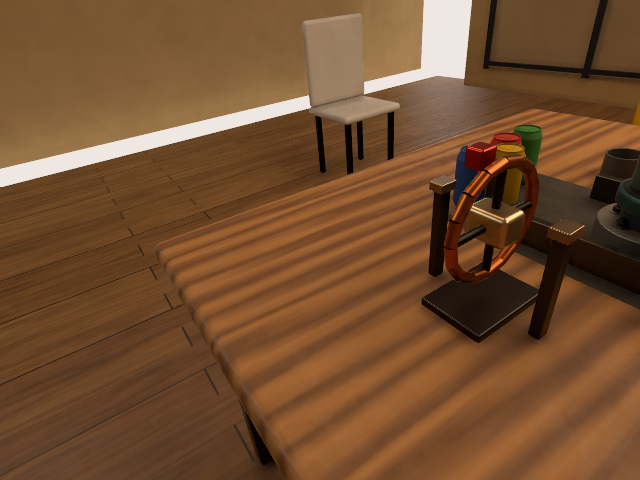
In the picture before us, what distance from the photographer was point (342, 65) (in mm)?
2653

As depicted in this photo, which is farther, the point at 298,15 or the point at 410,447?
the point at 298,15

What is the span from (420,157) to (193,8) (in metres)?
4.06

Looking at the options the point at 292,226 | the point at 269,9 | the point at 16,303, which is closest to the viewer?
the point at 292,226

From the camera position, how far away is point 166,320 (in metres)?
1.71

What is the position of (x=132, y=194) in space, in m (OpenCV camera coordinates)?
(-1.387, -0.337, 2.921)

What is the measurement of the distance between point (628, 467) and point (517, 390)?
0.11 m

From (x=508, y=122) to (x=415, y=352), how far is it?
101.2cm

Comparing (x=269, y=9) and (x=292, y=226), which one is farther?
(x=269, y=9)

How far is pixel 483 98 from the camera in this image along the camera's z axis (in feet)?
14.16

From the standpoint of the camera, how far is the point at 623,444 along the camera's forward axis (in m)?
0.38

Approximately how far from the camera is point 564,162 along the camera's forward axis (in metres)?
0.95

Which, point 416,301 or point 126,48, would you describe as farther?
point 126,48

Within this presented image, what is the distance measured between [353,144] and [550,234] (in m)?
3.10

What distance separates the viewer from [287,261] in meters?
0.70

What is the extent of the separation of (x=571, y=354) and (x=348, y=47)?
2575 millimetres

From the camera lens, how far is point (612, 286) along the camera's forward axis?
571 millimetres

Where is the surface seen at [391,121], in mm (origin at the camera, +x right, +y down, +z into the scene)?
(480, -795, 2649)

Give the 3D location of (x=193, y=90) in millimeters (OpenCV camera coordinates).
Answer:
(-1414, -1671, 4413)

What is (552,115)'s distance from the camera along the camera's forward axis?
4.127ft

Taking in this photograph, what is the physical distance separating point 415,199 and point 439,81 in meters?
5.01

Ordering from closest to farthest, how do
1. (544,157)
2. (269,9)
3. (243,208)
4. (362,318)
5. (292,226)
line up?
(362,318)
(292,226)
(544,157)
(243,208)
(269,9)

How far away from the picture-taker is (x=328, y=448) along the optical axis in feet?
1.33
